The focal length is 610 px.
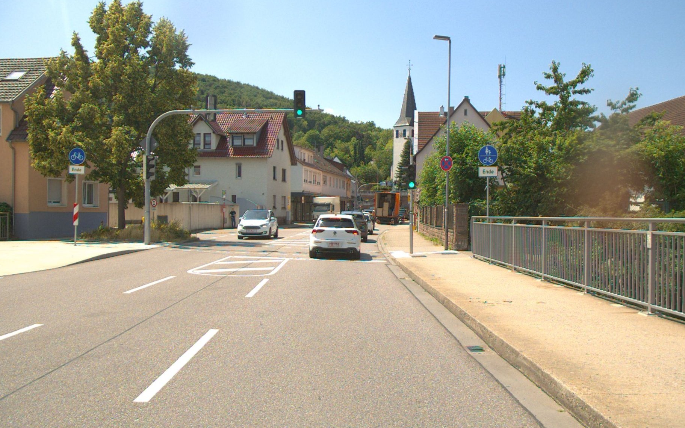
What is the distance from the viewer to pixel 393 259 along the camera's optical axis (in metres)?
20.7

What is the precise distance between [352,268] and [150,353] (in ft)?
36.0

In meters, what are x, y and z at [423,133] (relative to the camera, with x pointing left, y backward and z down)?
(-10.48, -78.48, -9.93)

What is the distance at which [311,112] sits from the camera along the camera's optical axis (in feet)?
78.7

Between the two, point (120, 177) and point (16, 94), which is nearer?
point (120, 177)

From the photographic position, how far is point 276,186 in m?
65.0

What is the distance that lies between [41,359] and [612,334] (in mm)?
6276

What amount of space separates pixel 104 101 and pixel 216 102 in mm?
8196

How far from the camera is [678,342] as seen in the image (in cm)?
654

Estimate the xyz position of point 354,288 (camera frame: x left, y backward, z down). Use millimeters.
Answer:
(-256, -12497, 1463)

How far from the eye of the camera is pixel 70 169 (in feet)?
90.6

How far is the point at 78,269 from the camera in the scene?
49.8 ft

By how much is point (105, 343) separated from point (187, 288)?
16.1 ft

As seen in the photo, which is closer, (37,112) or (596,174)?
(596,174)

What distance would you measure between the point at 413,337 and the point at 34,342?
4489 mm

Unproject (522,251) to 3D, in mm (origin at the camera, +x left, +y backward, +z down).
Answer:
(-4368, -14654, 879)

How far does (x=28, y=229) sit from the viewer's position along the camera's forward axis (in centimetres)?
3113

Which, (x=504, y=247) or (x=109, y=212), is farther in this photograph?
(x=109, y=212)

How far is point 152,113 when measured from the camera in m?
29.7

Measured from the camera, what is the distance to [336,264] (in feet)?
60.2

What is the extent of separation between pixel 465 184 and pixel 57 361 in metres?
20.8

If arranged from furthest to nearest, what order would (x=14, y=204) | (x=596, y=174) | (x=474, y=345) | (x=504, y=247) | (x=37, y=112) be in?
1. (x=14, y=204)
2. (x=37, y=112)
3. (x=596, y=174)
4. (x=504, y=247)
5. (x=474, y=345)

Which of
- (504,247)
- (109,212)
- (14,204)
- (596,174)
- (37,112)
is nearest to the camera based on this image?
(504,247)
